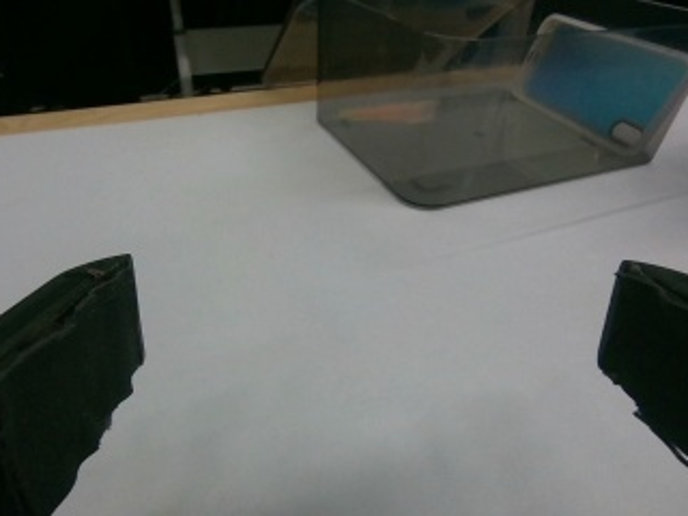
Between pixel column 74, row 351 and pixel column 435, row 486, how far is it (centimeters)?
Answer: 13.1
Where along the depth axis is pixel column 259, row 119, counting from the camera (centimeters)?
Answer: 38.6
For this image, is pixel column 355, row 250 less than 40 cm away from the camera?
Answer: Yes.
